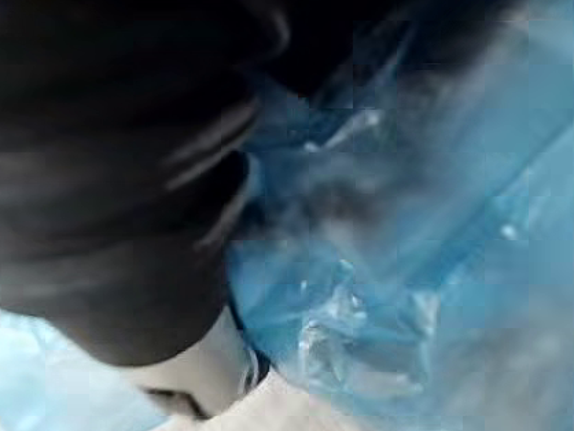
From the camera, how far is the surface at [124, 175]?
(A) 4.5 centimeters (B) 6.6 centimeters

(B) 6.6 centimeters

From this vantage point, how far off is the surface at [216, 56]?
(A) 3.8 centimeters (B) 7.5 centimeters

(B) 7.5 centimeters

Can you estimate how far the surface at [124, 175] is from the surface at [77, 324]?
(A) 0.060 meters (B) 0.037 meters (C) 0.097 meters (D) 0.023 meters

(B) 0.037 meters

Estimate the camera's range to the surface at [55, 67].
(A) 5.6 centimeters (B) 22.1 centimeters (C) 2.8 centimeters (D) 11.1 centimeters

(A) 5.6 centimeters

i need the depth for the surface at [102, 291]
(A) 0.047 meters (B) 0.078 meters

(B) 0.078 meters

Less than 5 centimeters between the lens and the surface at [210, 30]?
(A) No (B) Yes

(A) No

